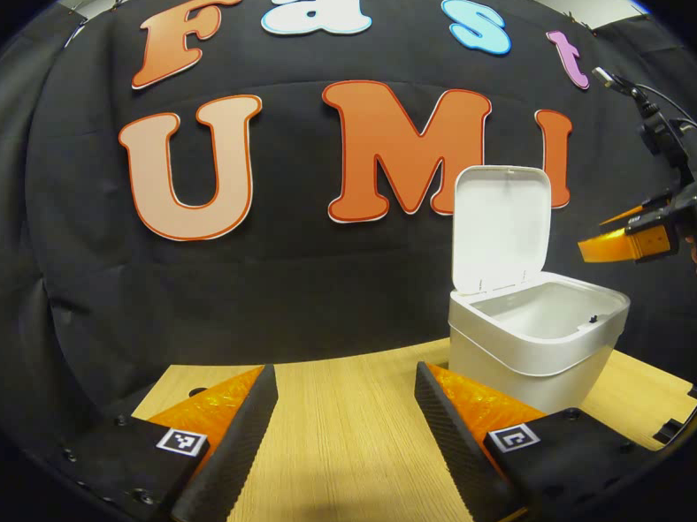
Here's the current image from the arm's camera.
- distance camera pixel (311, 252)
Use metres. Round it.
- It's 0.55 m away.
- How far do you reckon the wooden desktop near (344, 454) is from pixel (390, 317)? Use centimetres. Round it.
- 37 cm
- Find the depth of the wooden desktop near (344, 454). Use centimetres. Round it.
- It's roughly 37 cm from the lens.
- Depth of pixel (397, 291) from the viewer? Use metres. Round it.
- Approximately 0.62 m.
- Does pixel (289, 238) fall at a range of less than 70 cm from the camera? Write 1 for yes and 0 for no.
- 1
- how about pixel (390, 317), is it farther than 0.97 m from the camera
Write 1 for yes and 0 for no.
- 0
